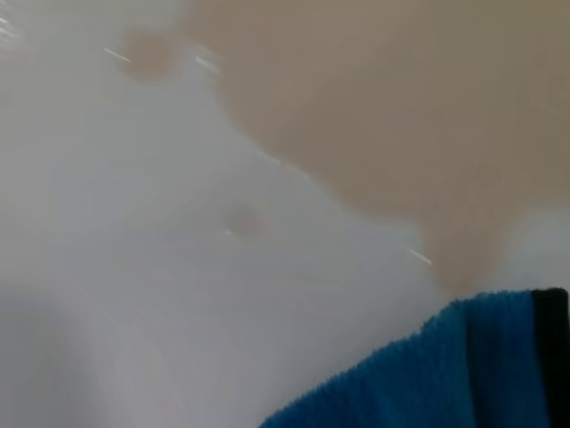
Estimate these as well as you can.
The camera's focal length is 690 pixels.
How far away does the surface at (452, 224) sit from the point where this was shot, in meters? 0.205 meters.
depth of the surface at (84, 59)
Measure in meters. 0.230 meters.
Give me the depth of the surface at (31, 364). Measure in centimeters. 21.3 centimeters.
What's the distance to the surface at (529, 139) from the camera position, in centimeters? 20.7 centimeters.
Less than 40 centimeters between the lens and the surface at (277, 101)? Yes.
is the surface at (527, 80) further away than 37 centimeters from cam No.
